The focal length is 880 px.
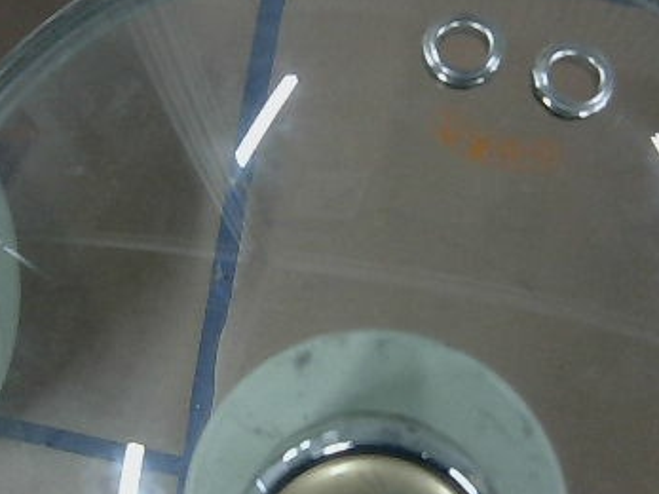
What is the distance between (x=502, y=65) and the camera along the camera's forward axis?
0.276 meters

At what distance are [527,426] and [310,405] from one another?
39 millimetres

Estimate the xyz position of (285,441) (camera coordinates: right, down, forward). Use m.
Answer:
(-0.007, 0.033, 0.150)

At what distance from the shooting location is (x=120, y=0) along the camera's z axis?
0.191m

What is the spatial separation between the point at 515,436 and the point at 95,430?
0.752 ft

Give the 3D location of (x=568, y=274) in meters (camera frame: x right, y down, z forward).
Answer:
(0.092, 0.011, 0.341)

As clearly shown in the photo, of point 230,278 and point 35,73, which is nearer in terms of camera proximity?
point 35,73

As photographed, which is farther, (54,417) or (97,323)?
(97,323)

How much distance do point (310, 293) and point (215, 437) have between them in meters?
0.212

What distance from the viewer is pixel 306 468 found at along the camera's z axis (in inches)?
5.46

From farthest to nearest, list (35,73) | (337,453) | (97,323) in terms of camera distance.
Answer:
(97,323), (35,73), (337,453)

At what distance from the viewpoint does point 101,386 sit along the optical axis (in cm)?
35.4

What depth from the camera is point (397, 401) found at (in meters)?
0.154

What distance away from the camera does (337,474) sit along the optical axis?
13.8 centimetres

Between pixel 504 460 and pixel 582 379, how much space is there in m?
0.218

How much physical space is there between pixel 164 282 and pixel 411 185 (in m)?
0.112

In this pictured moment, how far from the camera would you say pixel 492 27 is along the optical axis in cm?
24.5

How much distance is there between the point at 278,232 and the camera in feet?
1.165

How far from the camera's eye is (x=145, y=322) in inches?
14.64

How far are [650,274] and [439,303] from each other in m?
0.081

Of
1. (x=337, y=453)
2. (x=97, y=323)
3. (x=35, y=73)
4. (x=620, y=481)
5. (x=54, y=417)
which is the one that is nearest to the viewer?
(x=337, y=453)

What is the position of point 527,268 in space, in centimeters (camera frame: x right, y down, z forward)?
(7.7, 0.9, 34.3)

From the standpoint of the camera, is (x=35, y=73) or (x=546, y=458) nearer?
(x=546, y=458)
